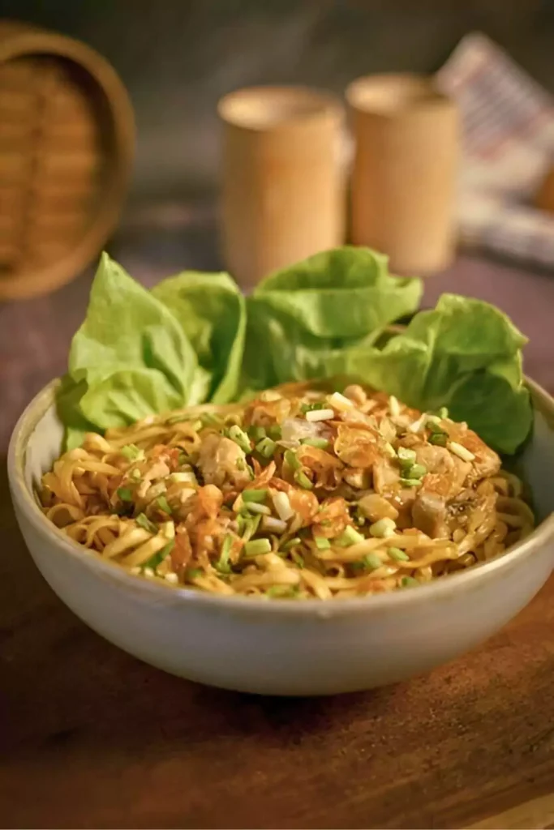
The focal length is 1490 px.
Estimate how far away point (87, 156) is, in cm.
74.8
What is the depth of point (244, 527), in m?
0.464
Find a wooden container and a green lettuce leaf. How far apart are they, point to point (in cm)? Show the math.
Wooden container: pixel (280, 177), depth ~ 71.7 cm
Green lettuce leaf: pixel (128, 357), depth ~ 54.5 cm
Gap across the image ~ 10.9 cm
Depth gap = 71.7 - 54.5 = 17.2 cm
Total distance = sqrt(gap across the image**2 + depth gap**2) = sqrt(10.9**2 + 17.2**2) = 20.4 cm
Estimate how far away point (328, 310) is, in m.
0.558
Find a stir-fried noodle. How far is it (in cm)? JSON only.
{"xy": [289, 497], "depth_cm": 46.8}
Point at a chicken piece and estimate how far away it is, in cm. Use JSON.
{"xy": [478, 449], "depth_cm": 50.6}
